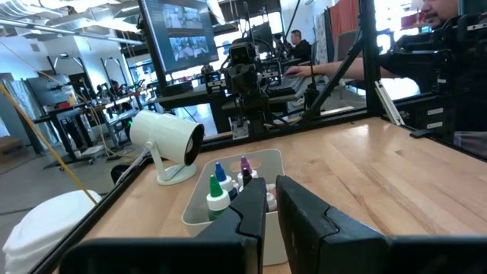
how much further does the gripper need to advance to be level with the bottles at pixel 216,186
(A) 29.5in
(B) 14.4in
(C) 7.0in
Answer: C
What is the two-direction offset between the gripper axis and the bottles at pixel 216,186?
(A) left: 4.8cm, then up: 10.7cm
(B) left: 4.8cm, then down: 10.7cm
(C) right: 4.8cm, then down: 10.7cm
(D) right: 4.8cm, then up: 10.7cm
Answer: B
